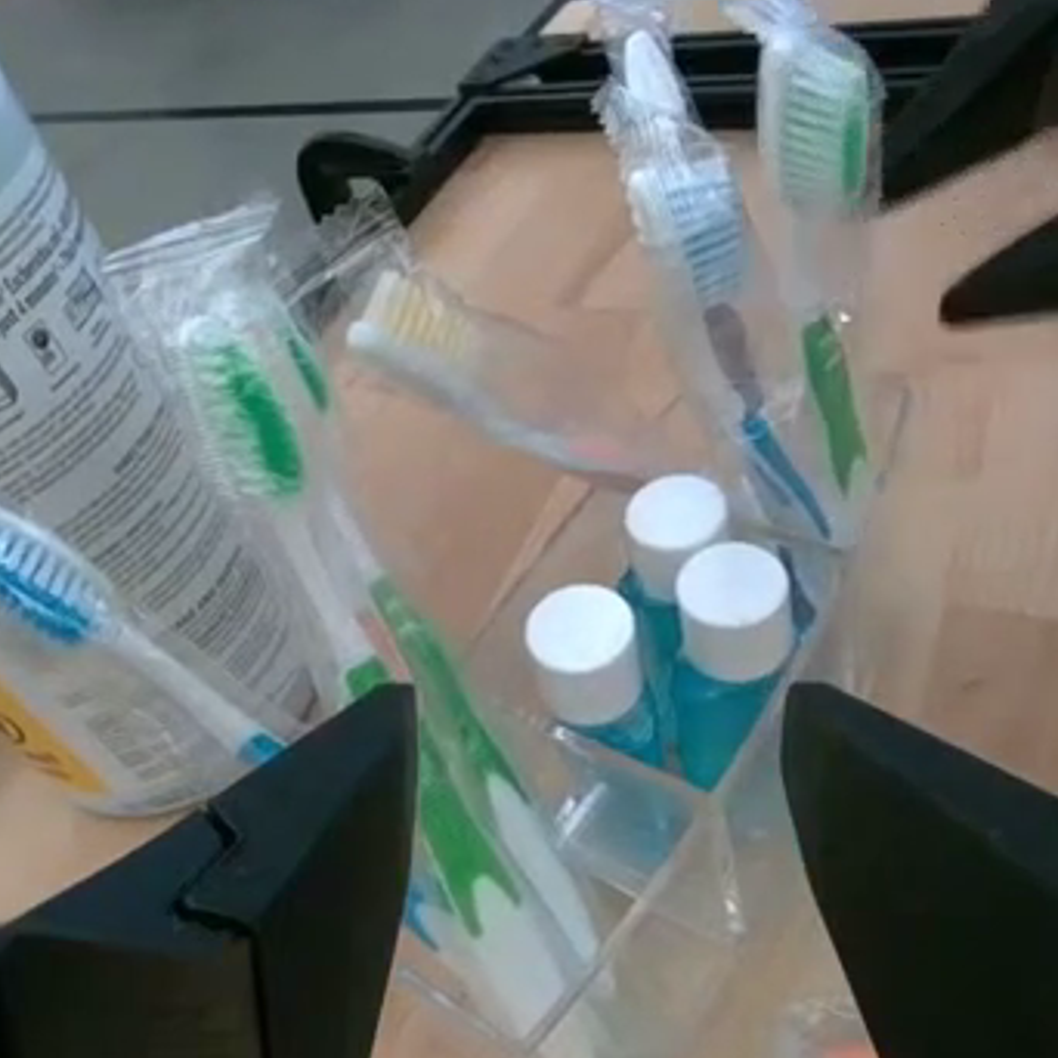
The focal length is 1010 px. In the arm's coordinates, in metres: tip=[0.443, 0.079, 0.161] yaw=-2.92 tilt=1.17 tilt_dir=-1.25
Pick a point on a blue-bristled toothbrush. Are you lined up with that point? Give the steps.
Blue-bristled toothbrush: pixel (17, 561)
Spot straight below the gripper: below the image
Offset right in the image ≈ -0.092 m
Offset up in the image ≈ 0.047 m
Image right, in the arm's axes = (cos(yaw), sin(yaw)) = (cos(-2.92), sin(-2.92)) = (-0.976, -0.220)
Image up, in the arm's axes = (-sin(yaw), cos(yaw)) = (0.220, -0.976)
Move = offset right · image right + offset up · image up = -0.092 · (-0.976, -0.220) + 0.047 · (0.220, -0.976) = (0.100, -0.026) m
Target = tip + move = (0.443, 0.079) + (0.100, -0.026) = (0.543, 0.053) m
Length of the move = √(0.100² + (-0.026)²) = 0.103 m
Lined up (within 0.02 m)? 0.103 ≥ 0.02, so no
